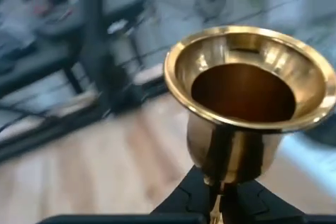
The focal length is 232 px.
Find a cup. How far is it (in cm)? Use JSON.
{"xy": [248, 78], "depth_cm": 8.4}
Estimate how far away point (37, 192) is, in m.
0.479
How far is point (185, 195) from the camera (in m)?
0.068
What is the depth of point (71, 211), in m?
0.432
